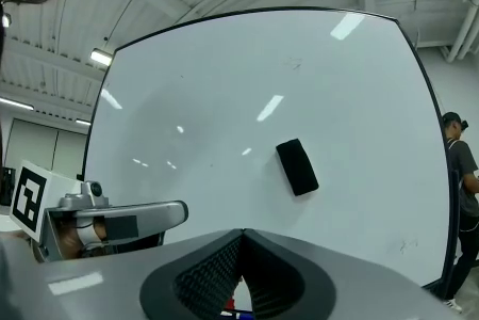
<question>Length of the eraser at (297, 165)? Answer in a sentence.</question>
<answer>I'd put the eraser at (297, 165) at 4.3 inches.</answer>
<question>Estimate the distance between the camera and the eraser at (297, 165). Answer in a sentence.</question>
<answer>Its depth is about 12.0 inches.</answer>
